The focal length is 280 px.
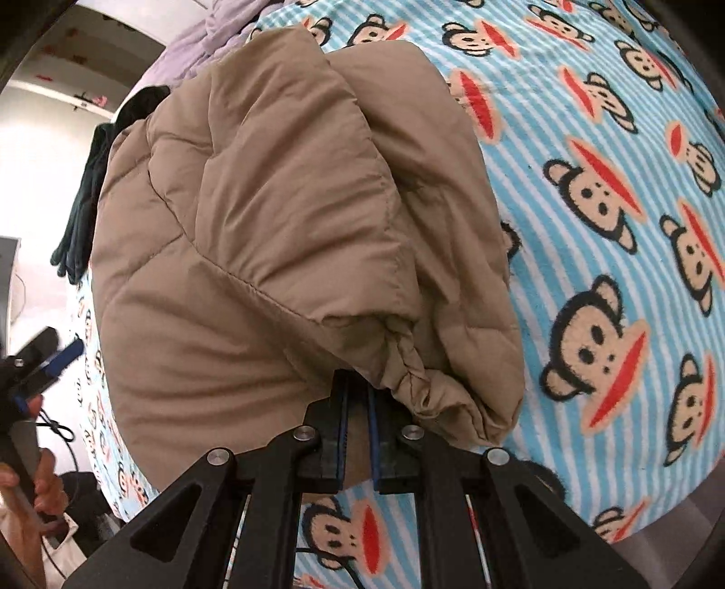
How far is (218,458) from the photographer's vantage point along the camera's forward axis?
66 mm

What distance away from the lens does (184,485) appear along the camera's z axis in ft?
0.178

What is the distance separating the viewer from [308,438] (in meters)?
0.077

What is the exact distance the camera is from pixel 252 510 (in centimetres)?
4.9

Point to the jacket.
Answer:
[271,226]
